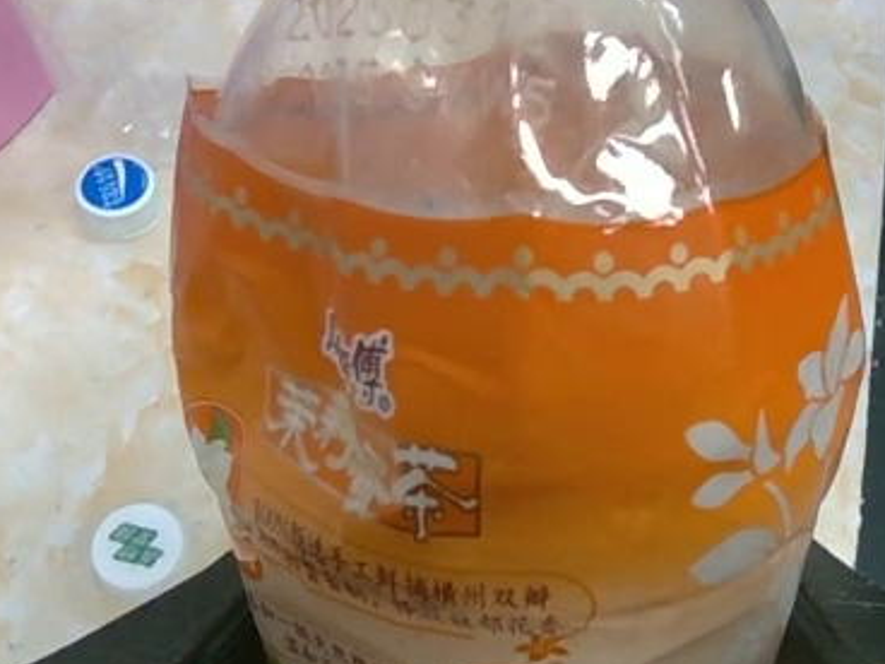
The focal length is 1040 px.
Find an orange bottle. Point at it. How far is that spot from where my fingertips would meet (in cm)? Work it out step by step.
Where the fingertips would meet: pixel (526, 506), depth ≈ 14.9 cm
Orange bottle: pixel (523, 398), depth ≈ 7.1 cm
Ahead = object depth − fingertip depth = 7.1 − 14.9 = -7.8 cm
Right of the fingertips ≈ 0.0 cm
Down from the fingertips ≈ -1.7 cm
Total distance = √(ahead² + right² + down²) = √((-7.8)² + 0.0² + (-1.7)²) = 8.0 cm
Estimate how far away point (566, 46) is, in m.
0.071
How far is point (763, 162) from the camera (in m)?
0.075
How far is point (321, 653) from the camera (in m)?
0.091
